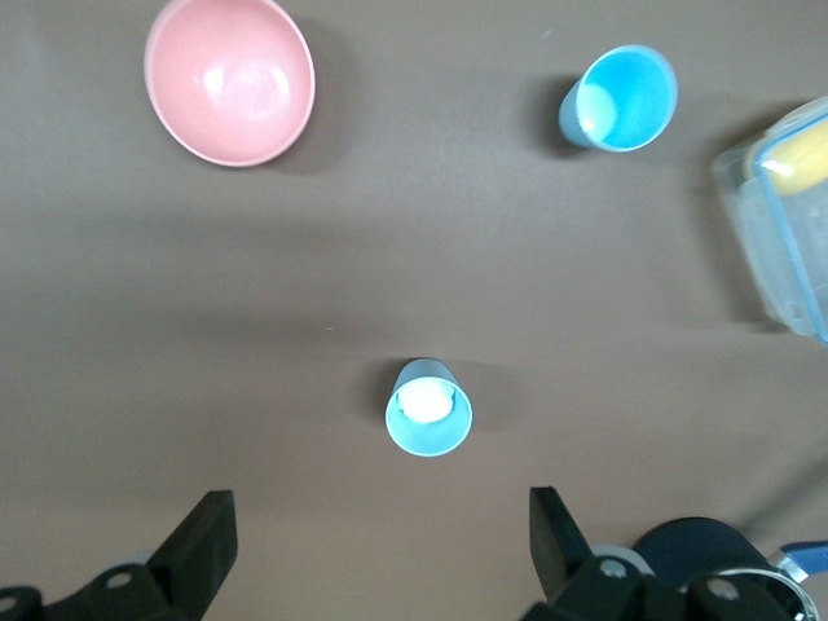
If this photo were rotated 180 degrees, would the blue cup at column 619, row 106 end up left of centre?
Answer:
yes
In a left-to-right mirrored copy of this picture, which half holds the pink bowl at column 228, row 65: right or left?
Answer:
right
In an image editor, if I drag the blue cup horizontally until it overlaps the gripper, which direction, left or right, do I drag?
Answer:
left
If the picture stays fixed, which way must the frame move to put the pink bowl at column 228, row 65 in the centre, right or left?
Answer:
left
